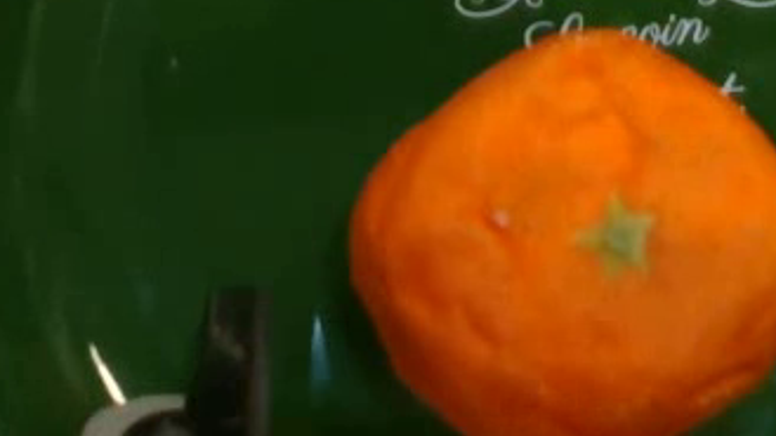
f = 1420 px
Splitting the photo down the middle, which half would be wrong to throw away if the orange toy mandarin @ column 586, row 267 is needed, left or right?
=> right
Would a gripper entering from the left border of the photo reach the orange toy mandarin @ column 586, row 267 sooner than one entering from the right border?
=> no
